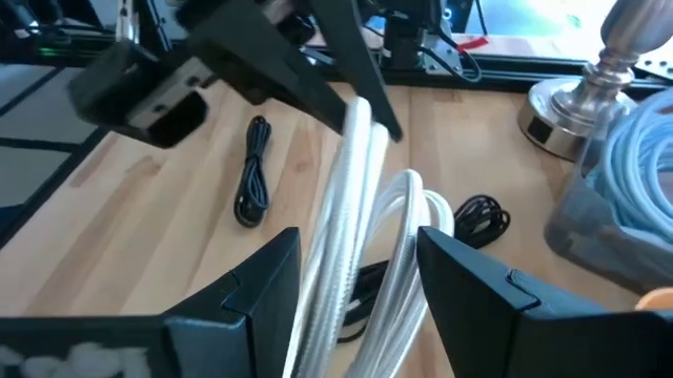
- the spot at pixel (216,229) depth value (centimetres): 32.1
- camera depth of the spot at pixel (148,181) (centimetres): 36.5
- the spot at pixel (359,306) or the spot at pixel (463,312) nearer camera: spot at pixel (463,312)
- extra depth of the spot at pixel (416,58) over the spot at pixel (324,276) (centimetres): 37.1
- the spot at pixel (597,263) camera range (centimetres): 28.0
